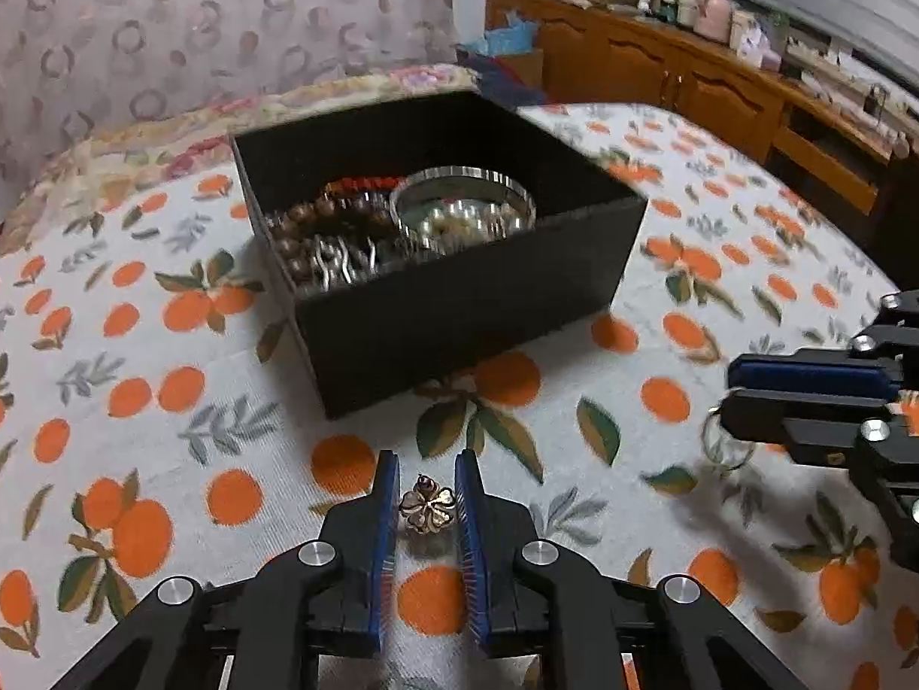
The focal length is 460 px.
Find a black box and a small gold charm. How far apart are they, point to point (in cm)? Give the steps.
Black box: at (392, 331), depth ≈ 13.4 cm
Small gold charm: at (426, 504), depth ≈ 12.8 cm
Offset in the image plane ≈ 5.1 cm
Depth offset = 13.4 - 12.8 = 0.6 cm
Straight-line distance = sqrt(offset in the image plane^2 + depth offset^2) = sqrt(5.1^2 + 0.6^2) = 5.1 cm
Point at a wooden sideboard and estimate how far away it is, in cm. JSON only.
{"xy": [602, 56], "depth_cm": 136.2}
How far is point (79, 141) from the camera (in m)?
1.40
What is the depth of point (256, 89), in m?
1.67
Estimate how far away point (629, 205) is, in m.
0.14
